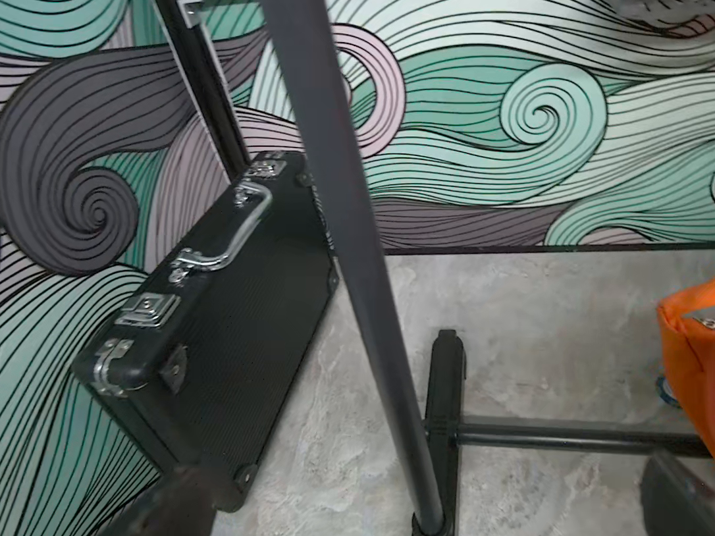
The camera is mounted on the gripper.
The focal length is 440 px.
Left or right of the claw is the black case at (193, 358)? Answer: left
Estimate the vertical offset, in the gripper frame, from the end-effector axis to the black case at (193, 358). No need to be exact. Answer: 16 centimeters down
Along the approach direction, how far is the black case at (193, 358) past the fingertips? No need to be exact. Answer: approximately 20 centimeters
